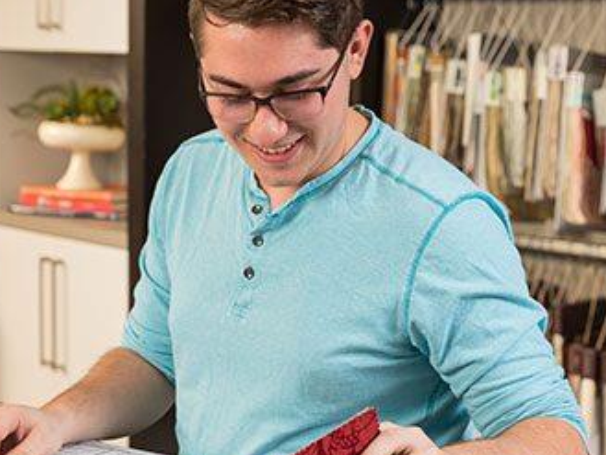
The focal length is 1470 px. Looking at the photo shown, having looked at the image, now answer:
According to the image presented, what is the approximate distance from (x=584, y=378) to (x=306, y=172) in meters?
1.94

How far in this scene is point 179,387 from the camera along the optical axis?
1938 millimetres

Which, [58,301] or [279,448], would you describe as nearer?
[279,448]

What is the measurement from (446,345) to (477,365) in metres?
0.05

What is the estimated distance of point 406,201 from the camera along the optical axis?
1754mm

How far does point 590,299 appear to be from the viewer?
384cm

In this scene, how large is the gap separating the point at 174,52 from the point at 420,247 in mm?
2283

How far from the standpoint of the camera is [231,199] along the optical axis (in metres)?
1.91

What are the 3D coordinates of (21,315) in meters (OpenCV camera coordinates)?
(-0.85, 0.27, 4.44)

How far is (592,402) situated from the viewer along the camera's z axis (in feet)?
11.5

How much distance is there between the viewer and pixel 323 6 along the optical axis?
5.37 feet

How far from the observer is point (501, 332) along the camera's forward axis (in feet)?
5.43

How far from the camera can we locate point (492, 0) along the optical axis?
406 centimetres

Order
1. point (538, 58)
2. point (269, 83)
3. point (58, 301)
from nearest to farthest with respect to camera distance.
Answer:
point (269, 83), point (538, 58), point (58, 301)

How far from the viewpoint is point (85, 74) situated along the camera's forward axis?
4.73 meters

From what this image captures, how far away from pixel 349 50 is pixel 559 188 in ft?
6.32

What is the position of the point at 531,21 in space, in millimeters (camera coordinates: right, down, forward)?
(612, -553, 3967)

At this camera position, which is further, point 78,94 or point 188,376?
point 78,94

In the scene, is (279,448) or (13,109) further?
(13,109)

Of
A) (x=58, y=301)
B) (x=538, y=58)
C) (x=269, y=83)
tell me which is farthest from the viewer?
(x=58, y=301)

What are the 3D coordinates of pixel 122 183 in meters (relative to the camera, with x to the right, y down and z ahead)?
(-0.59, -0.14, 4.78)

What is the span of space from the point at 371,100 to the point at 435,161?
7.16ft

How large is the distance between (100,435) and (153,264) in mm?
276
